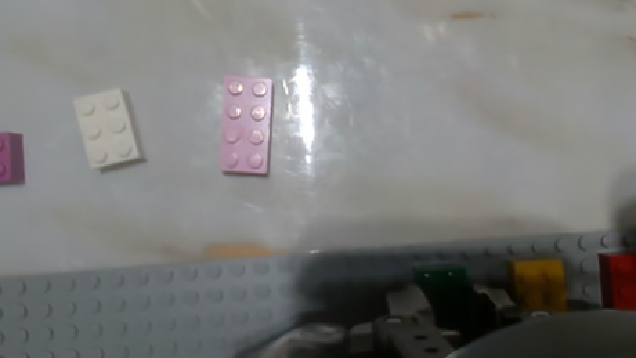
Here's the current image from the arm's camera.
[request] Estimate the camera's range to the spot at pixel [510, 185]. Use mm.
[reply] ~217 mm
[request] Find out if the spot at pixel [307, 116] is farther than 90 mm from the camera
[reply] yes
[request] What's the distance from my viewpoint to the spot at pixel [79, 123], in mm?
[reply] ~208 mm
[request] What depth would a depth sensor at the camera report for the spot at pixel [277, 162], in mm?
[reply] ~216 mm
